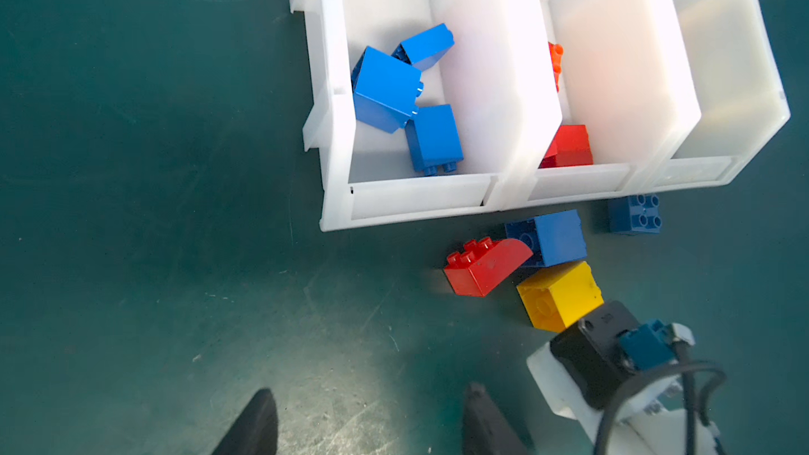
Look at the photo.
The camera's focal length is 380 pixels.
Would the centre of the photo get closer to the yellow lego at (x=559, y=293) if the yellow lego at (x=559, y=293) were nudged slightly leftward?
yes
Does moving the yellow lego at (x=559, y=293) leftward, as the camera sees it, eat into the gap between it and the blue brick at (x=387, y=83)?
yes
